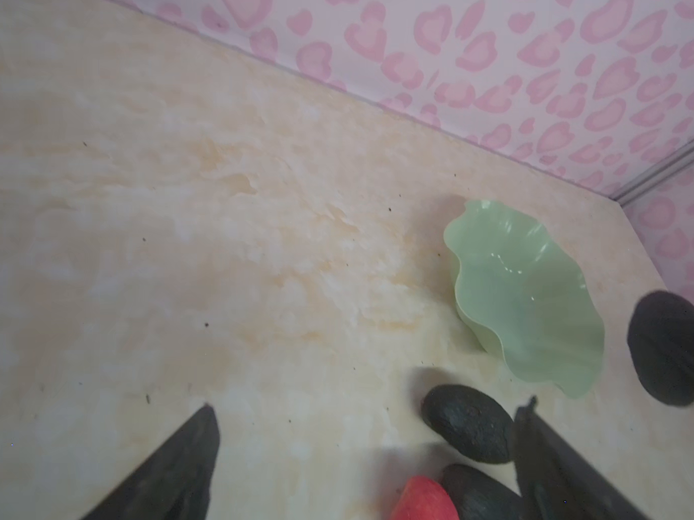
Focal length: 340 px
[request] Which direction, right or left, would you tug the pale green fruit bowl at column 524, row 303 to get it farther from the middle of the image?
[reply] right
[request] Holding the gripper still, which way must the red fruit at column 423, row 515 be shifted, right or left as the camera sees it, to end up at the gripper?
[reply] left
